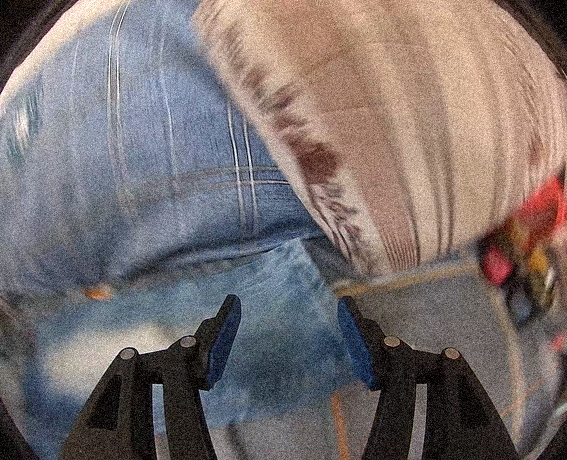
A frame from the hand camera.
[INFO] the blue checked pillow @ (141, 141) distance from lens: 176 mm
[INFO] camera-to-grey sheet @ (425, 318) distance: 191 mm
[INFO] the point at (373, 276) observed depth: 229 mm
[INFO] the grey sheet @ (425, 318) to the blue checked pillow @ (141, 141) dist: 359 mm
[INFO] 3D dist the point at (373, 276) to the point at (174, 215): 232 mm
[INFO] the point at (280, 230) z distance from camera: 247 mm
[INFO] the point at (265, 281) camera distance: 247 mm
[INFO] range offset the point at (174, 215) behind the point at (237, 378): 46 mm
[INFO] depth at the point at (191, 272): 252 mm
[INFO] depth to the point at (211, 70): 159 mm
